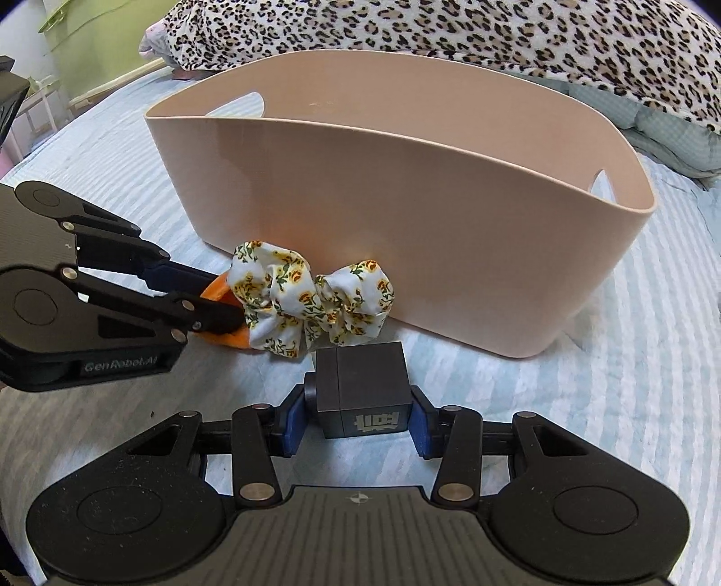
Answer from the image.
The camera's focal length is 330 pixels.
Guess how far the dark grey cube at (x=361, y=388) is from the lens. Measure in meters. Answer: 0.12 m
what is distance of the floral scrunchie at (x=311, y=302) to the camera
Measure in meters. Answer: 0.14 m
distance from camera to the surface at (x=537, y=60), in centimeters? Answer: 35 cm
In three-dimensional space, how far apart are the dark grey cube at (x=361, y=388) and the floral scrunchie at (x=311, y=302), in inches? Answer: 2 in
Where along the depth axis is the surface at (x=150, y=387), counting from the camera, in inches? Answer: 7 in
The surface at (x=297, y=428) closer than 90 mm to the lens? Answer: no
